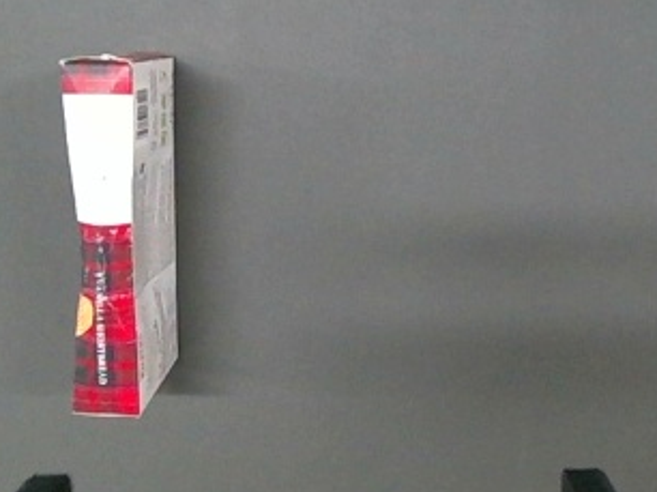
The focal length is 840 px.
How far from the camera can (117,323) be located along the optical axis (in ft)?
1.578

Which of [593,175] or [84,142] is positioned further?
[593,175]

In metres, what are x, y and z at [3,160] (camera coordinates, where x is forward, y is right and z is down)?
(0.549, -0.210, -0.056)

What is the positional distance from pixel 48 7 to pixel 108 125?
0.131m

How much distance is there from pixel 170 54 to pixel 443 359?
270mm

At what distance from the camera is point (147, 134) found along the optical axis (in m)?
0.473

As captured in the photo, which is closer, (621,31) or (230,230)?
(621,31)

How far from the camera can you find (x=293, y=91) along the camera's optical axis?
531 millimetres

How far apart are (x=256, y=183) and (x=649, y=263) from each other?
266 mm

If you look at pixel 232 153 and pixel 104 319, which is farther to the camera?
pixel 232 153

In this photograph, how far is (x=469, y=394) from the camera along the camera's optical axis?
576 millimetres

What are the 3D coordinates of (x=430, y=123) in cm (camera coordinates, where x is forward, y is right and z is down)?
(53.1, 6.6, -7.9)

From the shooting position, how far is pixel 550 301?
0.556 meters

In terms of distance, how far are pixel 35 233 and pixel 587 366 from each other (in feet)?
1.255

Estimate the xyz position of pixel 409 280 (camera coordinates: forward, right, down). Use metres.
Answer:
(0.558, 0.054, 0.023)

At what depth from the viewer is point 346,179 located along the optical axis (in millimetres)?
544

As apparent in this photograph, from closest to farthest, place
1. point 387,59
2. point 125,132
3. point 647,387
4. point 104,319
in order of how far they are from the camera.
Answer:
point 125,132, point 104,319, point 387,59, point 647,387

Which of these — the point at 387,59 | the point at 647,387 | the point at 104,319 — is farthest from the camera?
the point at 647,387

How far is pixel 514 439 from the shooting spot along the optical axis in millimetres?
583

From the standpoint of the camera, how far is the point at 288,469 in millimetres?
595

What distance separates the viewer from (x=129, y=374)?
48.9 cm

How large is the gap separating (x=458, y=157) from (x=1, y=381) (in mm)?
348

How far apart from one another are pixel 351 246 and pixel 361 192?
3.7 centimetres
